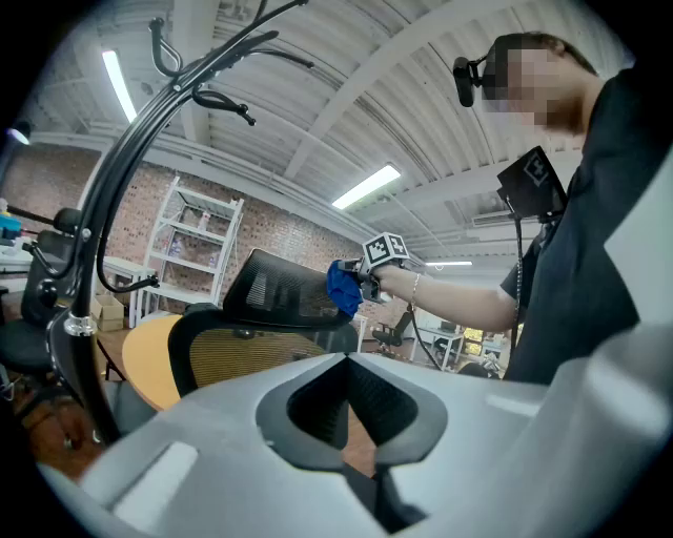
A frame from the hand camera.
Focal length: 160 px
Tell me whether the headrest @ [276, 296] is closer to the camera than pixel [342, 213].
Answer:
yes
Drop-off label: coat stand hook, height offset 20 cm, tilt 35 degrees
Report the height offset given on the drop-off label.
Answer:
The height offset is 20 cm.
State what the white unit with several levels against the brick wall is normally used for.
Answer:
It is normally used for storing things on its shelves.
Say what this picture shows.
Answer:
A person in a dark top holds something blue against a black mesh office chair in a workshop-like room, seen through a fisheye lens.
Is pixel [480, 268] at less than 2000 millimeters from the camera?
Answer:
no
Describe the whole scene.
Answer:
The view is a fisheye shot of a large indoor workspace with a brick wall, a white ceiling and bright strip lights. On the right, a person wearing a head-mounted device reaches towards a black mesh chair with a blue item, and a cube with black and white markers is at their wrist. A black stand with curved hooks rises on the left, with white shelves and a round-edged wooden table behind it.
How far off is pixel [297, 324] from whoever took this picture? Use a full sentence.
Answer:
As far as I can tell, pixel [297, 324] is 374 millimeters from the camera.
